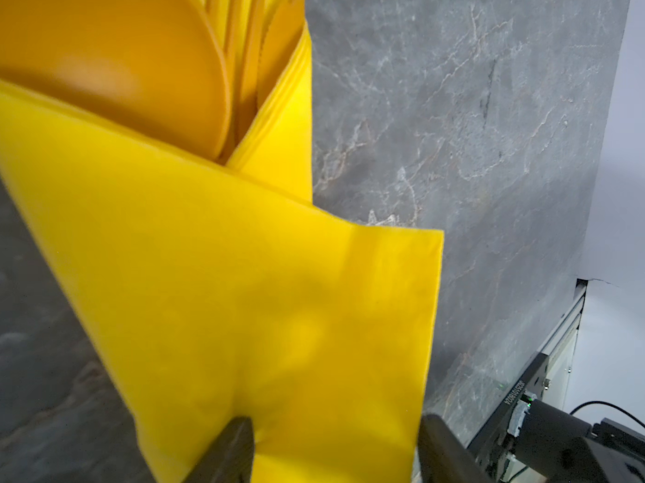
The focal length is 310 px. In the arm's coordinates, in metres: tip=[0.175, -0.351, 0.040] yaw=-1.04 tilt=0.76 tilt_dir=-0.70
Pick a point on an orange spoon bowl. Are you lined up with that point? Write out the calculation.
Orange spoon bowl: at (96, 66)
Spot straight below the gripper: (274, 393)
Gap right in the picture ~ -0.041 m
Gap up in the picture ~ 0.092 m
Picture right, in the arm's axes = (cos(yaw), sin(yaw)) = (cos(-1.04), sin(-1.04)) = (0.506, -0.862)
Picture up, in the arm's axes = (-sin(yaw), cos(yaw)) = (0.862, 0.506)
Move = gap right * picture right + gap up * picture up = -0.041 * (0.506, -0.862) + 0.092 * (0.862, 0.506) = (0.059, 0.082) m
Target = tip + move = (0.175, -0.351) + (0.059, 0.082) = (0.234, -0.269) m
Length of the move = sqrt(0.059**2 + 0.082**2) = 0.101 m
Lined up (within 0.02 m)? 0.101 >= 0.02, so no
